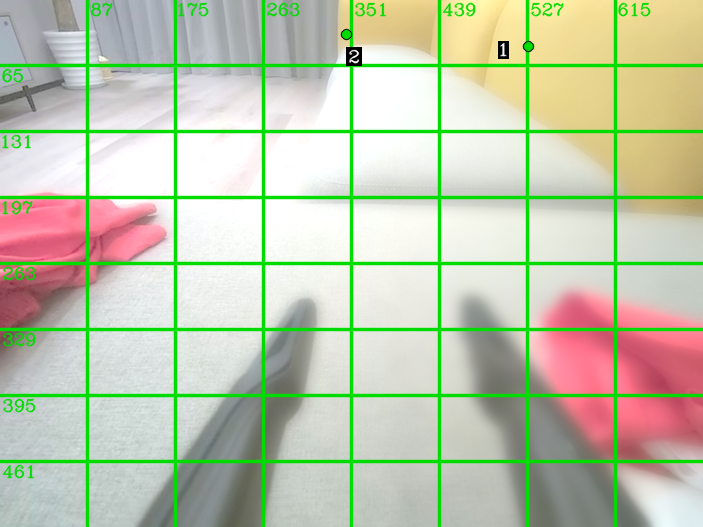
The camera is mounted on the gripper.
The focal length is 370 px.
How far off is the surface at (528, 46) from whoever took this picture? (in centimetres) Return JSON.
{"estimate_cm": 104.9}

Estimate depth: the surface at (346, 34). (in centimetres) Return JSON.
{"estimate_cm": 252.4}

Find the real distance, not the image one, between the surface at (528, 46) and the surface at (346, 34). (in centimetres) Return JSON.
{"estimate_cm": 181.9}

